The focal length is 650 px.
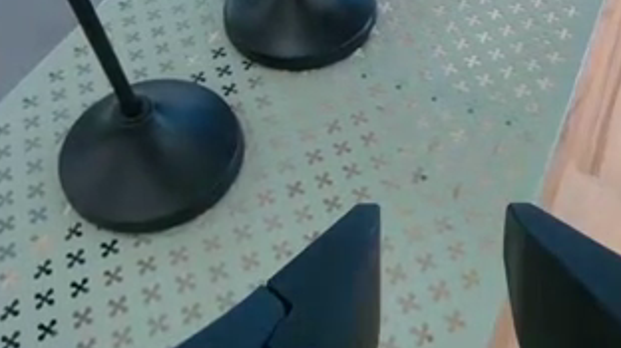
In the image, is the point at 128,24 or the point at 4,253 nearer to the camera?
the point at 4,253

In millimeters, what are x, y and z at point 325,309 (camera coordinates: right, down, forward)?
(2, 14, 71)

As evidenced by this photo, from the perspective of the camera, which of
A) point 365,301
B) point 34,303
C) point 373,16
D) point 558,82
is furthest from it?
point 373,16

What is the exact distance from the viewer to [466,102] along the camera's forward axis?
10.29 inches

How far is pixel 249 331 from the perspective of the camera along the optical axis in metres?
0.068

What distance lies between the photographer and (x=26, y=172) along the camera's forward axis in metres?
0.263

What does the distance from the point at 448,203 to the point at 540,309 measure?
0.501 ft

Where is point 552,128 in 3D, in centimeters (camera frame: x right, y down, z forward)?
(9.8, -1.8, 25.1)

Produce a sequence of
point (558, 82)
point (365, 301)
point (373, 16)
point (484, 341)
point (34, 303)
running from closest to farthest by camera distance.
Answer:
point (365, 301)
point (484, 341)
point (34, 303)
point (558, 82)
point (373, 16)

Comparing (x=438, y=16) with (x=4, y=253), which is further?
(x=438, y=16)

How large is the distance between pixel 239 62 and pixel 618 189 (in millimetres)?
252

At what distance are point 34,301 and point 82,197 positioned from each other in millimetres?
37

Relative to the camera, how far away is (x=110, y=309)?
8.99 inches

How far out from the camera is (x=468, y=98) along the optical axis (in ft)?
0.861

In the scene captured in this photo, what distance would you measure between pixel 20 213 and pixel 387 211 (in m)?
0.135

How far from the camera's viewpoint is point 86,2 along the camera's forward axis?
0.194 m

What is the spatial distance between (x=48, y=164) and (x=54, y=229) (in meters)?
0.030

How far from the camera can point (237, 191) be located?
0.248 m

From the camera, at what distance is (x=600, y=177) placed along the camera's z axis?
391mm

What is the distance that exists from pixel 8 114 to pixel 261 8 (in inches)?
4.42

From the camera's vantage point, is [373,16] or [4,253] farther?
[373,16]

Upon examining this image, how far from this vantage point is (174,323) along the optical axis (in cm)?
22.3

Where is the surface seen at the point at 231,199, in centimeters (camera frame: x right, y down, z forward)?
(-2.8, 0.9, 24.7)
